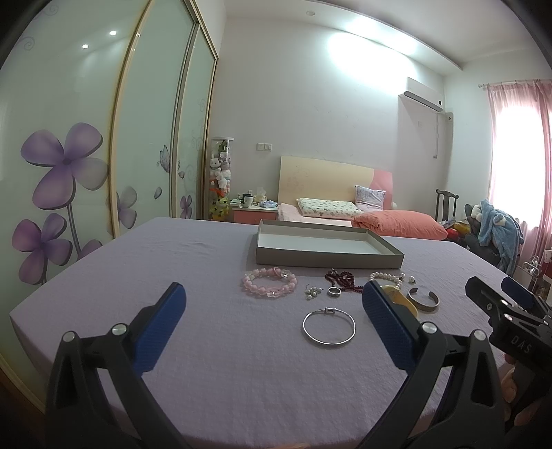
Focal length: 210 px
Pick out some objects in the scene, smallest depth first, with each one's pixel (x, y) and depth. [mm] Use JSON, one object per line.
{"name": "silver ring", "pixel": [333, 292], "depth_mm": 328}
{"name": "dark red bead necklace", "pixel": [345, 280], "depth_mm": 358}
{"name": "white pearl bracelet", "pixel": [398, 280], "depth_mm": 360}
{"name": "pink bead bracelet", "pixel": [276, 272], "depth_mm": 364}
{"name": "pink pillow", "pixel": [413, 224], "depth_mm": 1331}
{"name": "white air conditioner", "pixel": [415, 91], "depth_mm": 2019}
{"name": "dark wooden chair", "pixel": [446, 195], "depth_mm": 2117}

